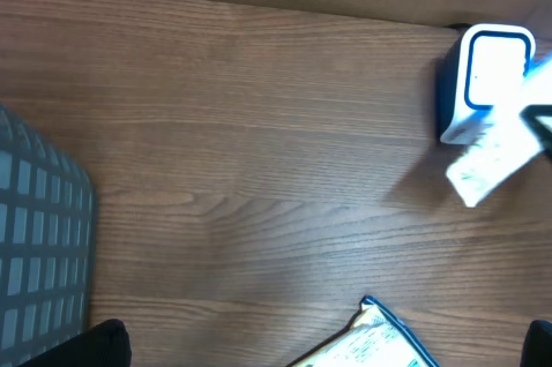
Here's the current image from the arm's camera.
Q: How should I move — left/right, up/down — so the gripper aims at the white barcode scanner at (485, 65) (millimetres)?
A: Correction is 185mm to the right and 33mm up.
Q: Are the gripper fingertips closer than 200mm to the grey plastic basket at (21, 189)?
A: No.
Q: Ignoring left-right and up-down, how far ahead of the fingers along the tool axis is the white barcode scanner at (485, 65) (millimetres)?
A: Roughly 374mm ahead of the tips.
